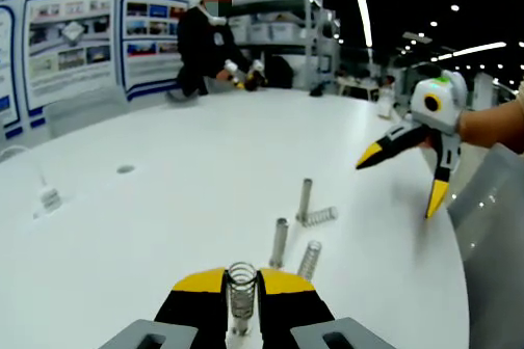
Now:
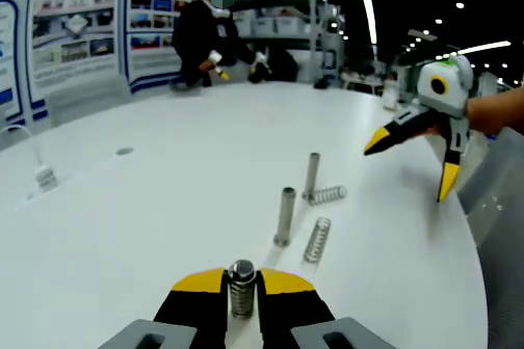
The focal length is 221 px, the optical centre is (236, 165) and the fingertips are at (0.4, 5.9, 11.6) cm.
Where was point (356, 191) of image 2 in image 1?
[347, 208]
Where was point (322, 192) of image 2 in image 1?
[315, 214]
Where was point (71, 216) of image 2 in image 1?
[78, 238]
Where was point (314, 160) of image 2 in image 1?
[307, 186]
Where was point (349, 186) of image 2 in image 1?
[341, 205]
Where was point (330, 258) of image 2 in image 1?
[321, 278]
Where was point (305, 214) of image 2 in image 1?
[298, 236]
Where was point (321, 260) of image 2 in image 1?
[312, 280]
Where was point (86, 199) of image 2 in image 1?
[92, 221]
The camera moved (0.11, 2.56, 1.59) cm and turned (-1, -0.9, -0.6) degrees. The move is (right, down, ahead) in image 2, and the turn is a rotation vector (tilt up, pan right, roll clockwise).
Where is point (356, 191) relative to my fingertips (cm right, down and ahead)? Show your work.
Match in image 1: (347, 208)
Lens distortion: too large to triangulate
Estimated depth ≈ 26.7 cm
Right of the camera ≈ 16.2 cm
Down from the camera ≈ 3.5 cm
Offset = (right, down, depth) − fingertips = (16.2, 3.5, 26.7) − (0.4, 5.9, 11.6) = (15.8, -2.4, 15.1) cm
Between the fingers? no
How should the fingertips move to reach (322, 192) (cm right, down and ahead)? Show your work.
Match in image 1: (315, 214)
Lens distortion: small
Without the rotation = (315, 214) rotated by (1, 0.9, 0.6) degrees = (318, 211)
Disparity in y = 211 − 192 = 19 px
Pixels from centre = 211 − 165 = 46 px
Depth = (focal length × move down − pixels from centre × move ahead) / disparity = (221 × 2.56 − 46 × 1.59) / 19 = (565.76 − 73.14) / 19 = 492.62 / 19 = 25.9 cm
Right of the camera ≈ 10.7 cm
Down from the camera ≈ 3.3 cm
Offset = (right, down, depth) − fingertips = (10.7, 3.3, 25.9) − (0.4, 5.9, 11.6) = (10.3, -2.6, 14.3) cm
Between the fingers? no
